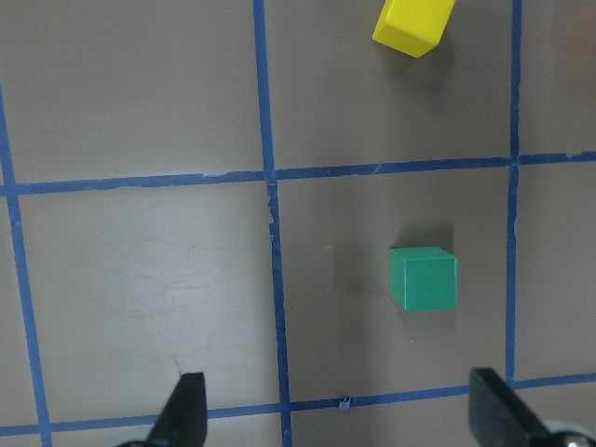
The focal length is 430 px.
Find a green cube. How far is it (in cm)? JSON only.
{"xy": [423, 272], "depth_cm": 38.5}
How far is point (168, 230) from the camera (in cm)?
41.3
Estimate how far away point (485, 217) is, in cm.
43.5
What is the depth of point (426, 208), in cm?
42.9
